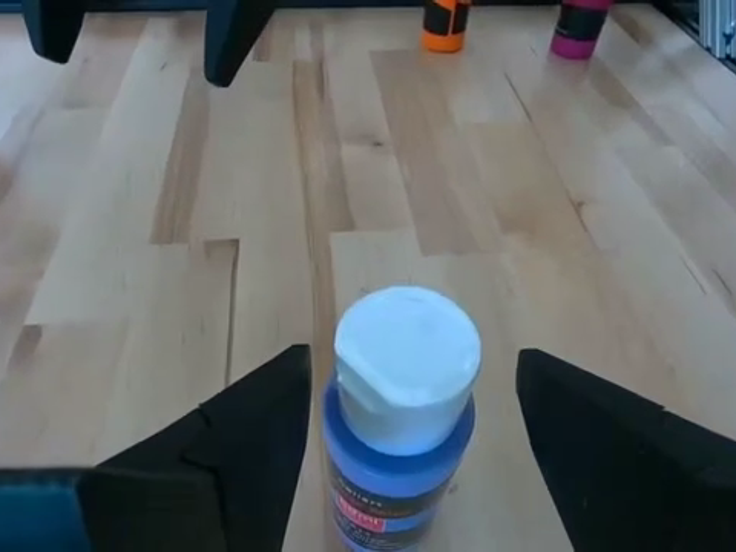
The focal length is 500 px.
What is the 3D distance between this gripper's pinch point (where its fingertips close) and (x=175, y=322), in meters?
0.137

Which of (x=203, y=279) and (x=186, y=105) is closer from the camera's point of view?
(x=203, y=279)

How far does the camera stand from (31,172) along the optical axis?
0.273m

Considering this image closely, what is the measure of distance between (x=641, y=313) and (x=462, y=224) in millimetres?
93

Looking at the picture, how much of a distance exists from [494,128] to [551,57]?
11.9 cm

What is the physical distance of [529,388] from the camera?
100 mm

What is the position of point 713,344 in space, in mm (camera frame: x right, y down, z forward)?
(149, 29, 211)

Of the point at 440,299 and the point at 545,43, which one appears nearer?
the point at 440,299

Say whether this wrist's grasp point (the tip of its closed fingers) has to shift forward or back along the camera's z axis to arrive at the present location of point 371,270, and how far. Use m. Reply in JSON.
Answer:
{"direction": "forward", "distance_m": 0.124}

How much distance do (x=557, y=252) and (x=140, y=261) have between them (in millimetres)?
201

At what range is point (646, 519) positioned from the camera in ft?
0.211

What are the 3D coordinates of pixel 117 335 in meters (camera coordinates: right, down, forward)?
(-0.104, 0.025, 0.206)

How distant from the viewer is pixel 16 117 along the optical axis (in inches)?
12.10

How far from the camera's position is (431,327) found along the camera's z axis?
0.092 metres

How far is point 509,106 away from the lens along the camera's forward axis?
1.096 feet

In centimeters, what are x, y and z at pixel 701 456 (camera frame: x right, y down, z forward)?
(4.2, 2.2, 6.1)

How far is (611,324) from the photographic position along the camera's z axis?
0.217m

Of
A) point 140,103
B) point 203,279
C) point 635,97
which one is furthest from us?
point 635,97

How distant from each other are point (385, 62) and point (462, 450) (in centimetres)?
33.0

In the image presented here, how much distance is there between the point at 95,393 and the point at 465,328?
159mm

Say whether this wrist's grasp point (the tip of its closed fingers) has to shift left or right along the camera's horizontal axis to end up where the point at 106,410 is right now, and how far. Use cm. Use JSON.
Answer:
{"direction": "left", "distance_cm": 10.8}

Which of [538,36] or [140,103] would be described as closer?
[140,103]

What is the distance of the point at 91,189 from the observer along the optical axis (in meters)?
0.265

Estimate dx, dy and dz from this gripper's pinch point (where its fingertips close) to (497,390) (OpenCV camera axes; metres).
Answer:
(0.040, 0.025, 0.085)

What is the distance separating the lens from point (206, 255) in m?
0.237

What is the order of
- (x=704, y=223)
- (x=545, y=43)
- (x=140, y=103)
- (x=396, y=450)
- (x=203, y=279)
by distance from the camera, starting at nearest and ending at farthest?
(x=396, y=450), (x=203, y=279), (x=704, y=223), (x=140, y=103), (x=545, y=43)

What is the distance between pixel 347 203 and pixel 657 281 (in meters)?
0.157
